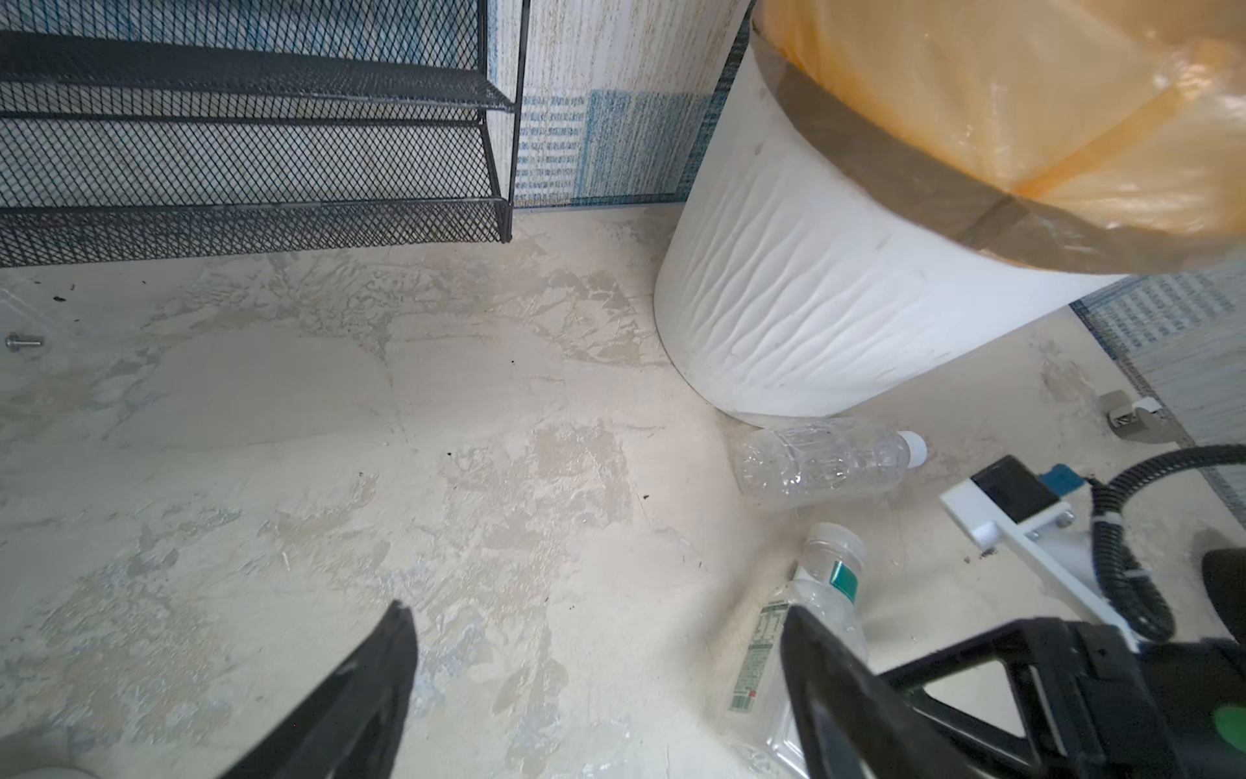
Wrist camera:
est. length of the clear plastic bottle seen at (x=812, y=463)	16.6 centimeters
